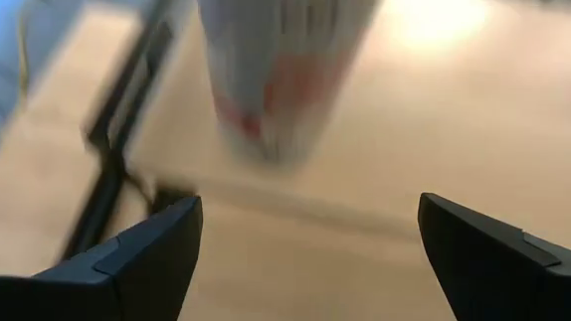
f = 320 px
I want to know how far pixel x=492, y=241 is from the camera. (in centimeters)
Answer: about 7.3 cm
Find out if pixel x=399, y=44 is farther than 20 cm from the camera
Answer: yes
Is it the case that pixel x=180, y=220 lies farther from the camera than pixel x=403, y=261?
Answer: no
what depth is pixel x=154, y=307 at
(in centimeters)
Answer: about 7.5 cm
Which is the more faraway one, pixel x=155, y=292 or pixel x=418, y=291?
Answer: pixel x=418, y=291
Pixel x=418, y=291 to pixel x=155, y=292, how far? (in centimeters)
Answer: about 28.0 cm
